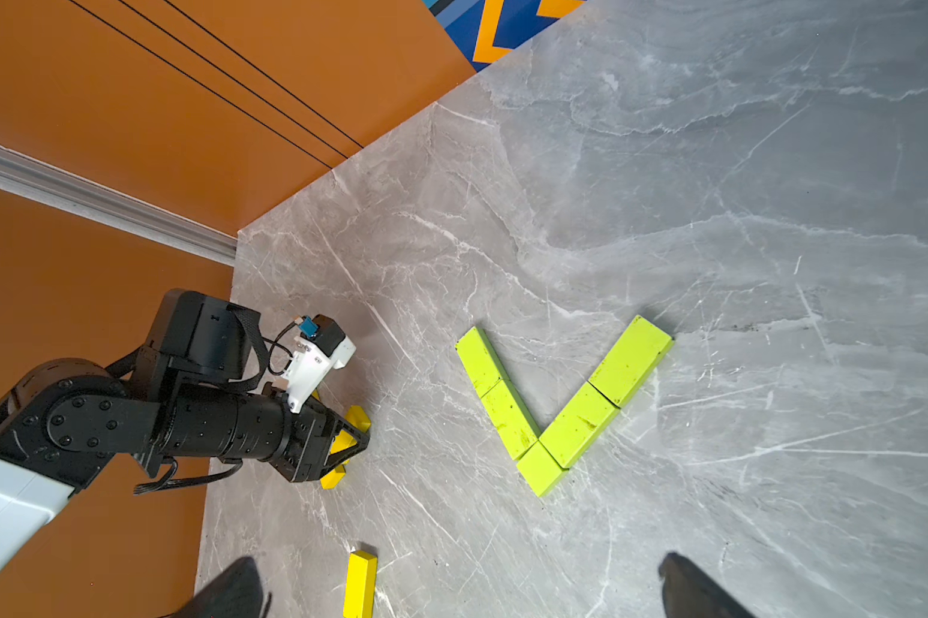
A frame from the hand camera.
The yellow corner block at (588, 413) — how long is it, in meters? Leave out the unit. 0.060
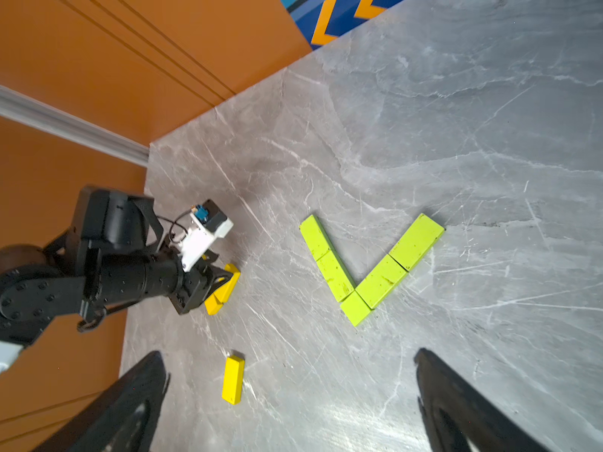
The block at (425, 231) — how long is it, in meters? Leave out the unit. 0.060
